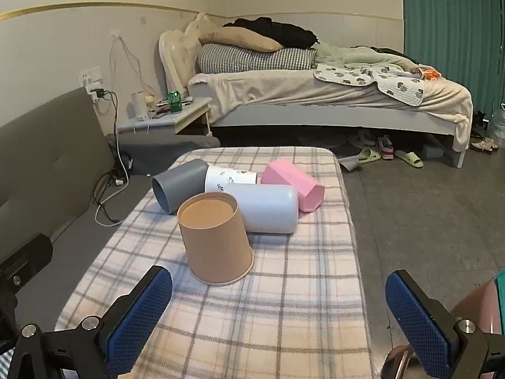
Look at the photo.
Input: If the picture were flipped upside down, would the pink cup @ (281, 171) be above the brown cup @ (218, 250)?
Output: No
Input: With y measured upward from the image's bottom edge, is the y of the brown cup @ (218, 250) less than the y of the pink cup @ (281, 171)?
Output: Yes
